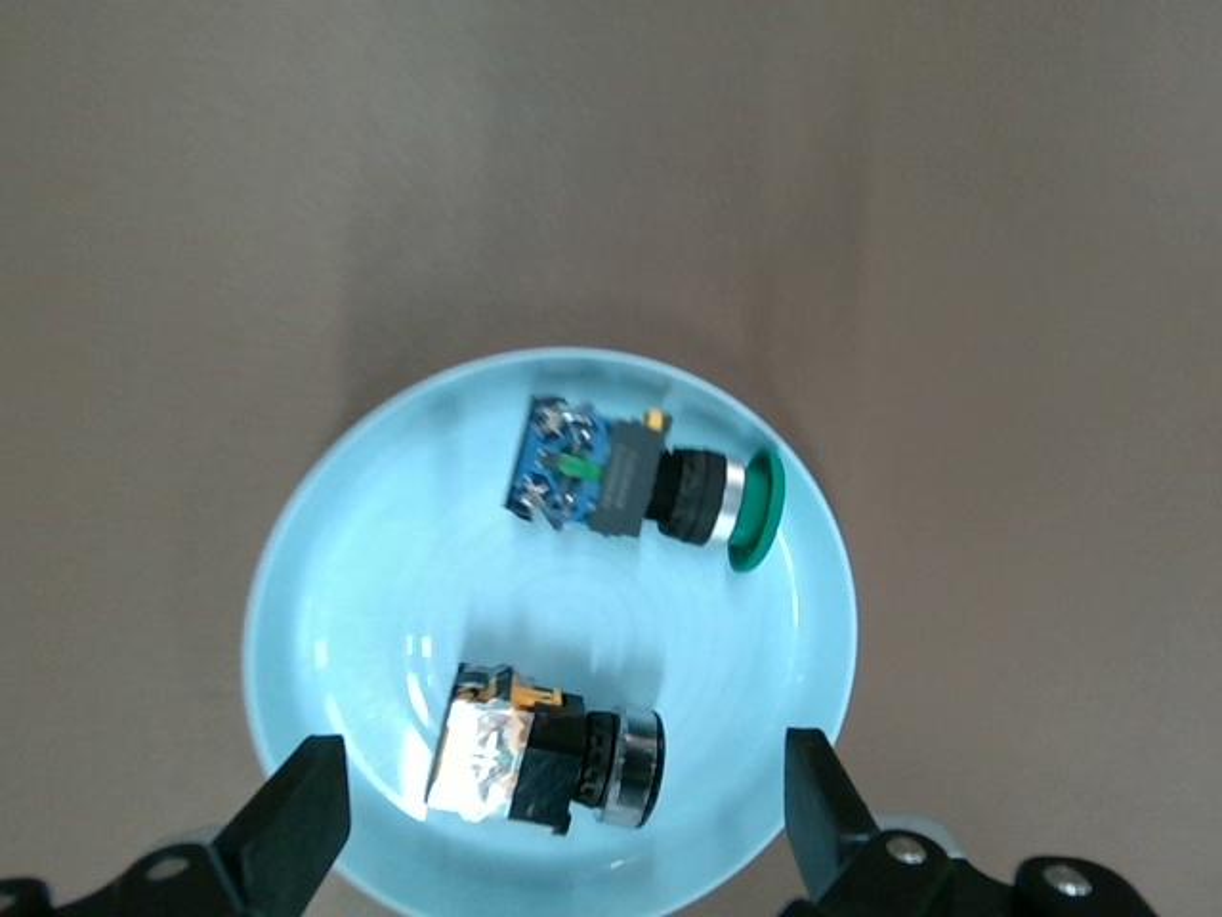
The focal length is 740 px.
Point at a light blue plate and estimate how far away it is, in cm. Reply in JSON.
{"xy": [401, 574], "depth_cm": 23.0}
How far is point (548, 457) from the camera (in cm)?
20.8
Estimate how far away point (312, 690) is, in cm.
22.7
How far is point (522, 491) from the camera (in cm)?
20.8
